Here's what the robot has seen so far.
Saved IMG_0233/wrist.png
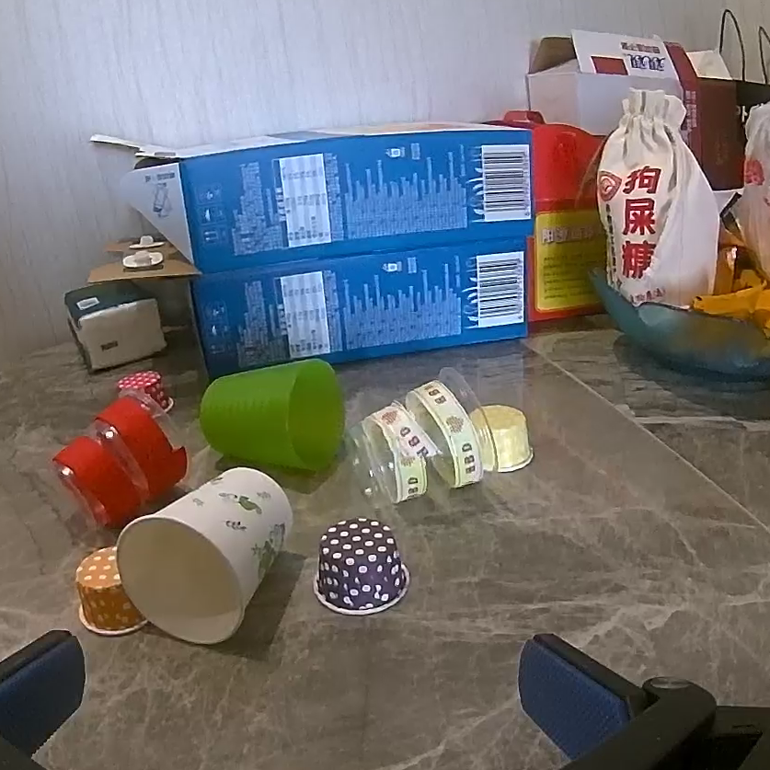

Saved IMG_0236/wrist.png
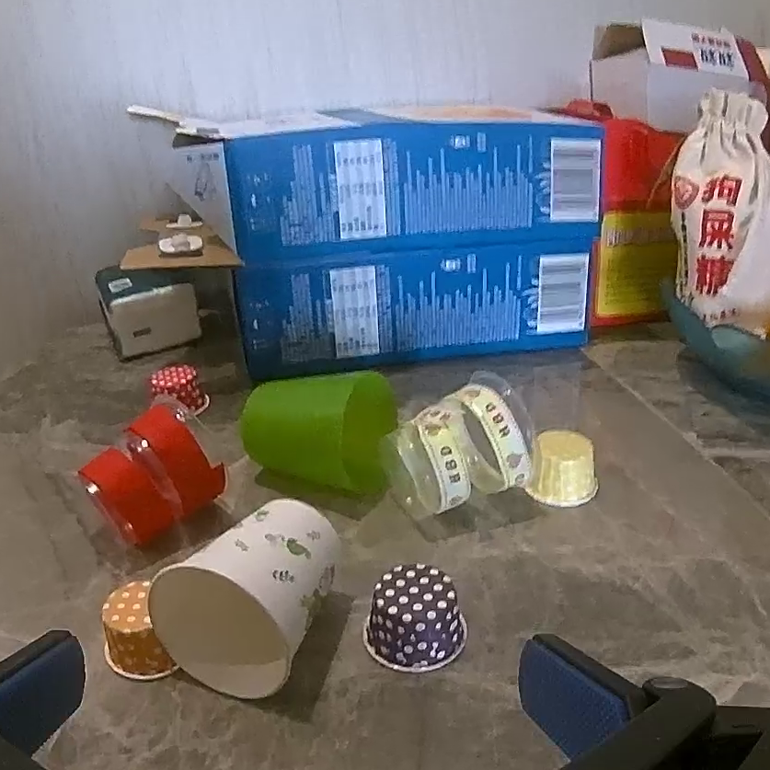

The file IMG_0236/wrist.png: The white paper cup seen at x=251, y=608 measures 6.2 centimetres across.
